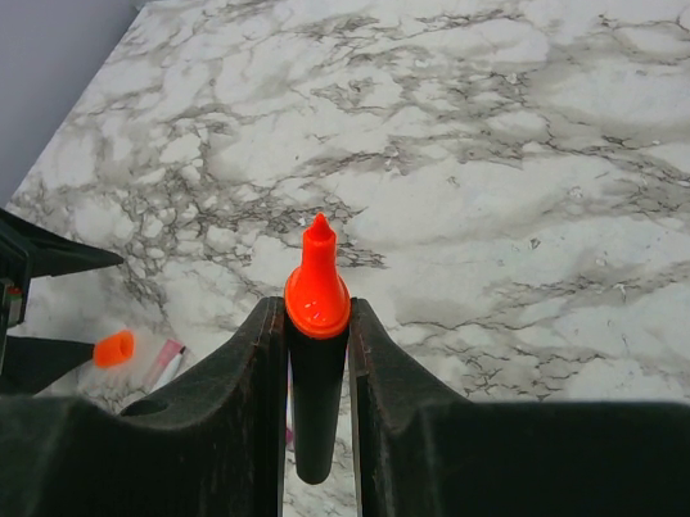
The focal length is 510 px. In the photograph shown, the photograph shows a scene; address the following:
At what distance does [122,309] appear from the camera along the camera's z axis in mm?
466

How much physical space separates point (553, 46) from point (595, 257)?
0.625 ft

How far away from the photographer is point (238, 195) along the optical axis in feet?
1.55

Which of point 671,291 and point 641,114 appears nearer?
point 671,291

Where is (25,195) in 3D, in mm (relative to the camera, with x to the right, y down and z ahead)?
(-413, -81, 636)

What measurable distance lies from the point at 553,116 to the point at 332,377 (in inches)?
12.35

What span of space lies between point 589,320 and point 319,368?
0.22 m

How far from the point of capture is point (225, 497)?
0.246ft

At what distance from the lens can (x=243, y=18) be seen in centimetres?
61.3

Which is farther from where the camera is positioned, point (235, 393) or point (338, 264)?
point (338, 264)

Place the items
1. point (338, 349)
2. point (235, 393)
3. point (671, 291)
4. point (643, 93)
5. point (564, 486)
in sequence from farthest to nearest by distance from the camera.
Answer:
point (643, 93) > point (671, 291) > point (338, 349) > point (235, 393) > point (564, 486)

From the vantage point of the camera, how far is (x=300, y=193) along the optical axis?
0.44 m

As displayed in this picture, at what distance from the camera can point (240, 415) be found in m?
0.09

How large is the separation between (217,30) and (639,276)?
0.56m

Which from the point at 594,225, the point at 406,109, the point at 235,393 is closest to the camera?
the point at 235,393

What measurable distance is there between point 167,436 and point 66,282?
54.4cm

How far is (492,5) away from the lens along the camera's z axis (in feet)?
1.47

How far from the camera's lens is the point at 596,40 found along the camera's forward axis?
15.20 inches

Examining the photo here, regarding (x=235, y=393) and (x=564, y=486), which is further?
(x=235, y=393)

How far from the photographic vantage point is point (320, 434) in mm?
155

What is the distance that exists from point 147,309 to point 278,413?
0.36 meters

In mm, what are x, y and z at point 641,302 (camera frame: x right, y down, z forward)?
(172, 25, 293)

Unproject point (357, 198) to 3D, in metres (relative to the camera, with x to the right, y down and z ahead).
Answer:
(0.010, -0.049, 0.411)
